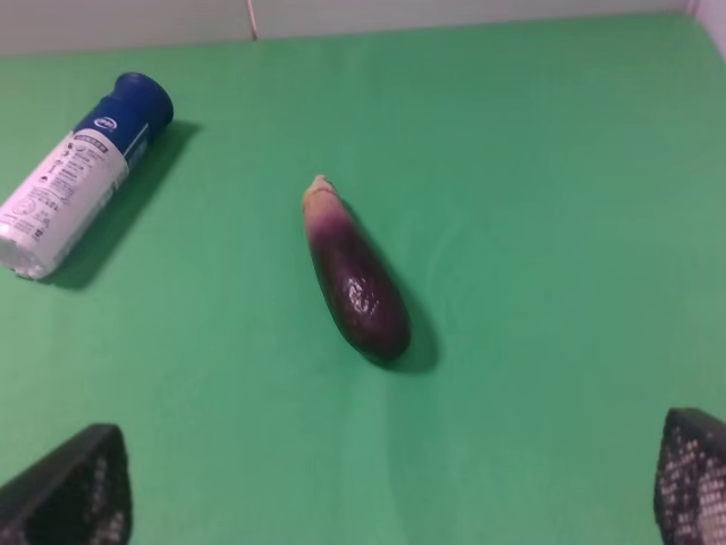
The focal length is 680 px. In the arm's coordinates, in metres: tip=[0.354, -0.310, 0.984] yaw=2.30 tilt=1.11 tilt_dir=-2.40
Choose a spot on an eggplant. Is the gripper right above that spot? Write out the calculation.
Eggplant: pixel (355, 273)
Where the gripper would land: below the picture
Gap right in the picture ≈ -0.013 m
Gap up in the picture ≈ 0.210 m
Picture right, in the arm's axes = (cos(yaw), sin(yaw)) = (cos(2.30), sin(2.30)) = (-0.666, 0.746)
Picture up, in the arm's axes = (-sin(yaw), cos(yaw)) = (-0.746, -0.666)
Move = gap right × picture right + gap up × picture up = -0.013 × (-0.666, 0.746) + 0.210 × (-0.746, -0.666) = (-0.148, -0.150) m
New position = tip + move = (0.354, -0.310) + (-0.148, -0.150) = (0.206, -0.460) m
Length of the move = √((-0.148)² + (-0.150)²) = 0.211 m
Lined up (within 0.02 m)? 0.211 ≥ 0.02, so no
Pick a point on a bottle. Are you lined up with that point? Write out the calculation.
Bottle: pixel (81, 172)
Where the gripper would land: below the picture
Gap right in the picture ≈ -0.195 m
Gap up in the picture ≈ 0.302 m
Picture right, in the arm's axes = (cos(yaw), sin(yaw)) = (cos(2.30), sin(2.30)) = (-0.666, 0.746)
Picture up, in the arm's axes = (-sin(yaw), cos(yaw)) = (-0.746, -0.666)
Move = gap right × picture right + gap up × picture up = -0.195 × (-0.666, 0.746) + 0.302 × (-0.746, -0.666) = (-0.095, -0.347) m
New position = tip + move = (0.354, -0.310) + (-0.095, -0.347) = (0.259, -0.657) m
Length of the move = √((-0.095)² + (-0.347)²) = 0.360 m
Lined up (within 0.02 m)? 0.360 ≥ 0.02, so no
